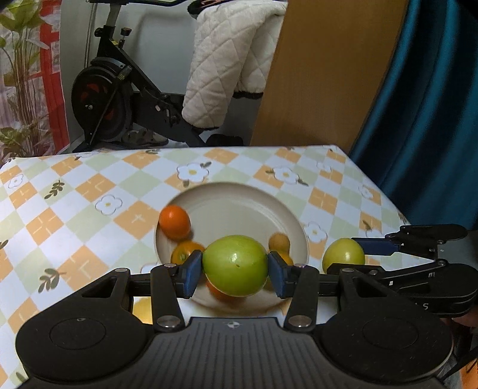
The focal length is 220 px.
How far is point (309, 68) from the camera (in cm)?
48.9
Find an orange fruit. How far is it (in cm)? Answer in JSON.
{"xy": [175, 223], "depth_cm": 25.5}
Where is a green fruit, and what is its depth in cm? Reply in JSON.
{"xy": [234, 261], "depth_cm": 14.2}
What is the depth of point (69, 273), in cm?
21.0
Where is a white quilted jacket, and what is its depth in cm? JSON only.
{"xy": [236, 37], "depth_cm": 55.7}
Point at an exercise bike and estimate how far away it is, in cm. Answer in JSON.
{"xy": [107, 104], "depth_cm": 94.1}
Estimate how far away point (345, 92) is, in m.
0.510
